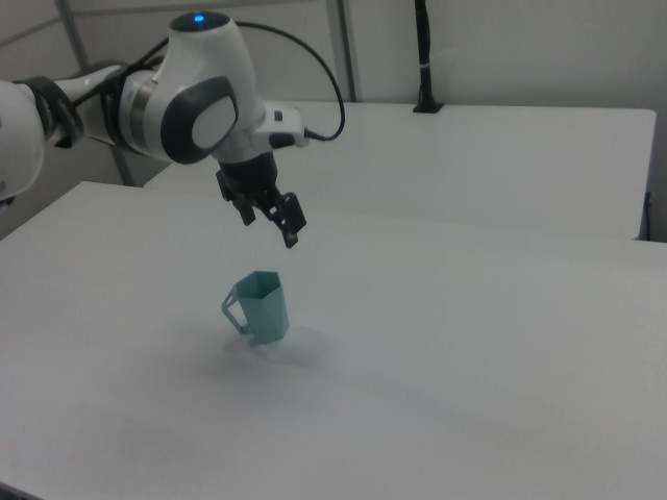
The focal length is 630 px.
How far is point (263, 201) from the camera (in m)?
0.88
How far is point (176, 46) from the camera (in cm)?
68.9
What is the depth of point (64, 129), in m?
0.68
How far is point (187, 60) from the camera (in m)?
0.68
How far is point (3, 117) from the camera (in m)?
0.50
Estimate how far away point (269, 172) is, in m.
0.85
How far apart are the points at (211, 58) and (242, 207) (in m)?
0.30
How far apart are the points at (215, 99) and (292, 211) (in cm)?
22.0
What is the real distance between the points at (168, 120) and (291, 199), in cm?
23.3
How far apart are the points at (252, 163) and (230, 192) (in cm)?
14.2
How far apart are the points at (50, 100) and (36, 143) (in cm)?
15.0
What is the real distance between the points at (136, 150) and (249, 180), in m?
0.16
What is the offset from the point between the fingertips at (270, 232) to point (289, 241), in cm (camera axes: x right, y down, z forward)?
3.1, 1.3, -4.0
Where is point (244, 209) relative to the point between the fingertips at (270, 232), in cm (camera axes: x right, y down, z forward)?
-4.0, -3.5, 0.0
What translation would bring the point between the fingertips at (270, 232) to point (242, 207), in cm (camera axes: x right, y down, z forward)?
-4.2, -3.8, -0.5
